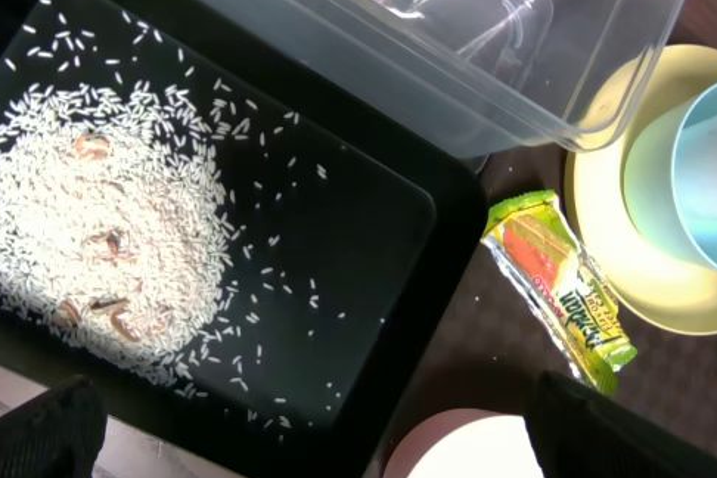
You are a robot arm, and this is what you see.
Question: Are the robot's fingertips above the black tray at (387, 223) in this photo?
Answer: no

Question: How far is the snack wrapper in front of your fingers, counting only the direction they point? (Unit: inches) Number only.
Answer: 7.4

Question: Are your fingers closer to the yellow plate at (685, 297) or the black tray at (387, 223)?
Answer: black tray

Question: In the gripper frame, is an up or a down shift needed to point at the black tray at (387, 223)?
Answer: down

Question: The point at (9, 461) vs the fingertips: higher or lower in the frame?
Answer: lower

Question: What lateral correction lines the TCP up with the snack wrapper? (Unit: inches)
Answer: right 5.7

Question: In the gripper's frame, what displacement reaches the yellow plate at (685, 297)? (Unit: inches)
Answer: right 9.9, then down 4.3, then forward 7.7

